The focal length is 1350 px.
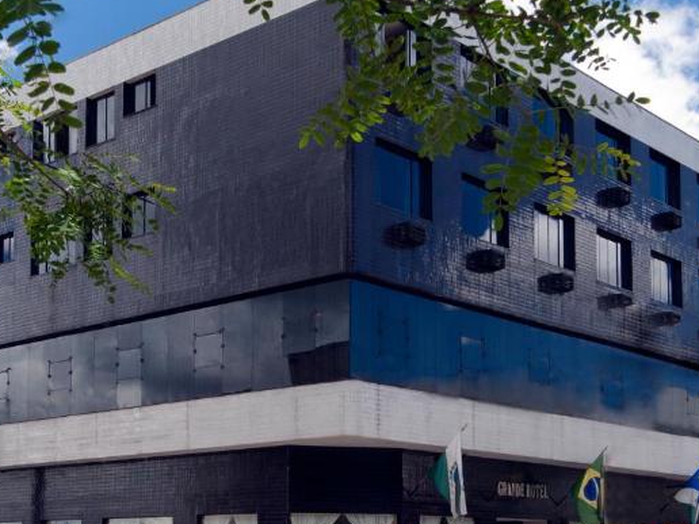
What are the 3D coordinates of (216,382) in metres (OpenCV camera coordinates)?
(-3.29, 2.97, 33.09)

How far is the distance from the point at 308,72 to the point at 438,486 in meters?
10.4

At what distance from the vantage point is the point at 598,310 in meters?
39.6

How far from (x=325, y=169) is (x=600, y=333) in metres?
12.3

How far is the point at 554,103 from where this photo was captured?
7.63 meters

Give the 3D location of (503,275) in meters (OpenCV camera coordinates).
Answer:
(4.04, 0.36, 35.63)

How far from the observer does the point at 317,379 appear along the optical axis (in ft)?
101

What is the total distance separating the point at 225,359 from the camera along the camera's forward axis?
108 ft

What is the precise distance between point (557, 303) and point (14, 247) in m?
15.9

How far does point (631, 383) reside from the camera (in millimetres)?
41110

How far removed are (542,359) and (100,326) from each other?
12.1 meters

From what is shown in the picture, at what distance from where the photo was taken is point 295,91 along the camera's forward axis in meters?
32.4

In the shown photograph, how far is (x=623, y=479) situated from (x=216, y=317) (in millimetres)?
15261

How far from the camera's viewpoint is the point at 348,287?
101 ft

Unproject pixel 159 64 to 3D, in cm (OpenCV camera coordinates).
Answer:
(-511, -530, 3649)

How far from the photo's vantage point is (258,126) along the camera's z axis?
3315cm

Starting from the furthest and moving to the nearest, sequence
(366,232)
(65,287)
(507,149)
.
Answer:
(65,287) → (366,232) → (507,149)

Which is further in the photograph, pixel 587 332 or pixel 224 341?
pixel 587 332

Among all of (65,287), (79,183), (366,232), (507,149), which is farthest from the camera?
(65,287)

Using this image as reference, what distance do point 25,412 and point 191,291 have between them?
8243 millimetres

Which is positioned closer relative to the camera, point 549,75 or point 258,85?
point 549,75

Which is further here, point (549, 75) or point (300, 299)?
point (300, 299)

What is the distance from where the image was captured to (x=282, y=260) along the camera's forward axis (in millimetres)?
31865
